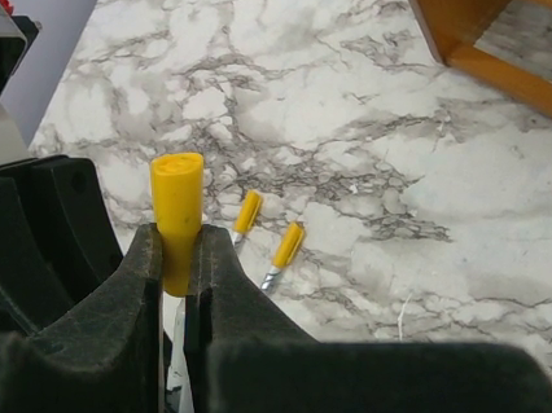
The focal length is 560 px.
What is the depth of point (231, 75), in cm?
60.5
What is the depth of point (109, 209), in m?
0.630
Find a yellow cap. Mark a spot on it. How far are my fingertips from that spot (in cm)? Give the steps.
Where the fingertips would meet: pixel (186, 237), depth ≈ 14.9 cm
Yellow cap: pixel (175, 170), depth ≈ 12.9 cm
Ahead = object depth - fingertip depth = 12.9 - 14.9 = -2.0 cm
Right of the fingertips ≈ -0.2 cm
Down from the fingertips ≈ -1.8 cm
Total distance = √(ahead² + right² + down²) = √((-2.0)² + (-0.2)² + (-1.8)²) = 2.7 cm
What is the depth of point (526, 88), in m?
0.413
